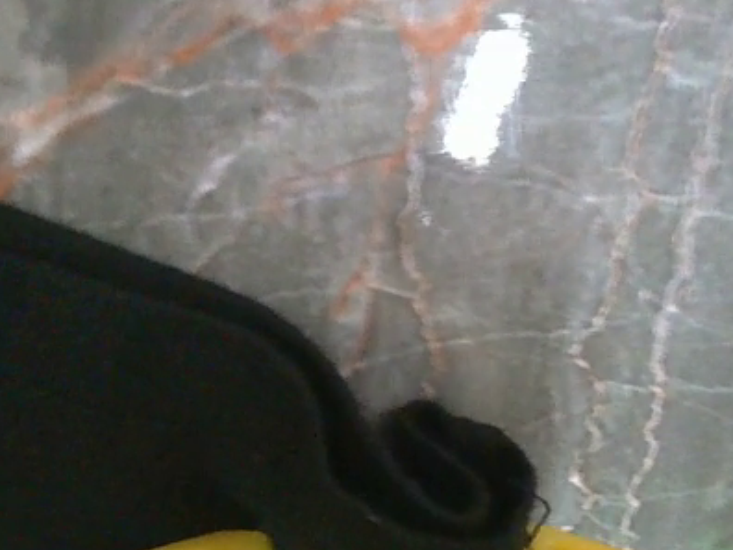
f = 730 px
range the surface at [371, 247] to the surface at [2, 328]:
0.039 m
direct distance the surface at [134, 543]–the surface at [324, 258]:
0.041 m
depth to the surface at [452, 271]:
0.084 m
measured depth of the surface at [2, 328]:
0.074 m
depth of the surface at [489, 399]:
0.091 m
